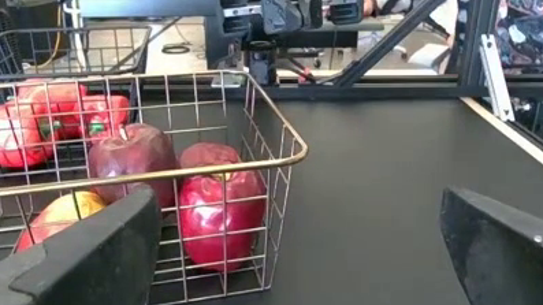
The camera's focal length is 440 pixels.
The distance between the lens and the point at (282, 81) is 0.81 meters.
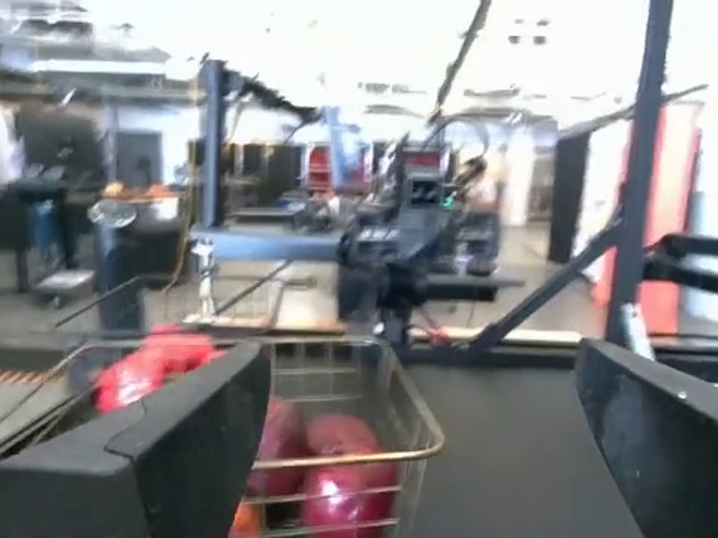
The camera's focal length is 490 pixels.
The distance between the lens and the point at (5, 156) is 4.28 meters.
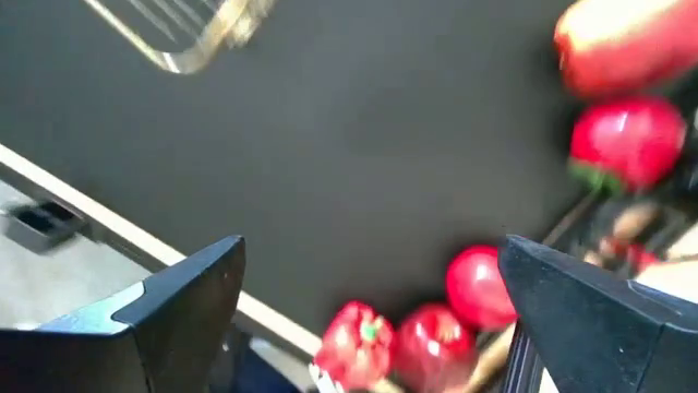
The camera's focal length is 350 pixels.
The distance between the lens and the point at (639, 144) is 0.27 meters.
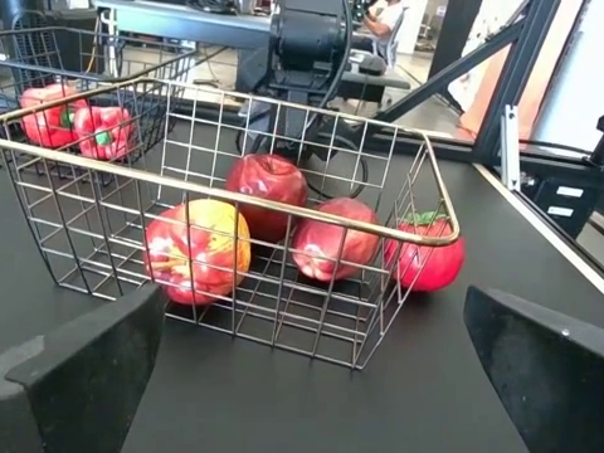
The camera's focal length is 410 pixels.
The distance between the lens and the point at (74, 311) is 0.29 meters.
